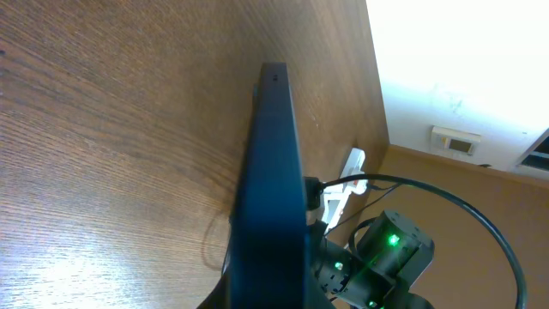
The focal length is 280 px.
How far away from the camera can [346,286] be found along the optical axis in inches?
13.08

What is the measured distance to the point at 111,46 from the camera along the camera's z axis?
192 mm

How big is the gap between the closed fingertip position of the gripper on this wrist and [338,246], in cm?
27.9

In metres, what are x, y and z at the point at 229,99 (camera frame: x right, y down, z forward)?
(-0.049, -0.060, 0.300)

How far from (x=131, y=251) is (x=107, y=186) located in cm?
7.3

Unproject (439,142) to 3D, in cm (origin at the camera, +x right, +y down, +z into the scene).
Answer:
(52.4, -3.9, 88.2)

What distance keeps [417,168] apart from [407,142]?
0.353 ft

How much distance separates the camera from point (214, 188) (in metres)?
0.322

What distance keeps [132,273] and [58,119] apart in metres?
0.158

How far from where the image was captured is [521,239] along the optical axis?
804mm

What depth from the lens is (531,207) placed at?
831 mm

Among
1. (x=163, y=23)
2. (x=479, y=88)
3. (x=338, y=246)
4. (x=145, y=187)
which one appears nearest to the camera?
(x=163, y=23)

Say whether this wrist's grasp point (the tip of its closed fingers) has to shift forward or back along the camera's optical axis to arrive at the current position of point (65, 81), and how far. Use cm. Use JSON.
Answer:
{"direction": "forward", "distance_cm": 8.1}

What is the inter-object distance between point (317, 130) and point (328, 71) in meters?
0.102

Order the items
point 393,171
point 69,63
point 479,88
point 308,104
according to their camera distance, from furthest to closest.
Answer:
point 393,171 > point 479,88 > point 308,104 > point 69,63

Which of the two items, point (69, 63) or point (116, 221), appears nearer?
point (69, 63)

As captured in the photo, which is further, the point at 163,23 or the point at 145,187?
the point at 145,187

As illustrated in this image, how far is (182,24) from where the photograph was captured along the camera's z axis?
0.230 m

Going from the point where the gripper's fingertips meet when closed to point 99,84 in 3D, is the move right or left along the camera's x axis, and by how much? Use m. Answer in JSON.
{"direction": "left", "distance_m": 0.122}

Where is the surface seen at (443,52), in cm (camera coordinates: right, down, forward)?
(33.2, -20.3, 54.7)

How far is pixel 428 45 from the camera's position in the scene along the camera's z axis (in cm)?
54.6

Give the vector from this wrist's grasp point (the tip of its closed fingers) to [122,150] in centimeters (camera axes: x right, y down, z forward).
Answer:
(-12.0, -3.7, 12.4)

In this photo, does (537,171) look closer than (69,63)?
No

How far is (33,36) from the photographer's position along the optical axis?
6.22 inches

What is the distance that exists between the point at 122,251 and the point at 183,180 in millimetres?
82

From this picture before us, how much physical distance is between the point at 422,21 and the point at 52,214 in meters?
0.594

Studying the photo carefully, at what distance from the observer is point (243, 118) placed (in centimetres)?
32.8
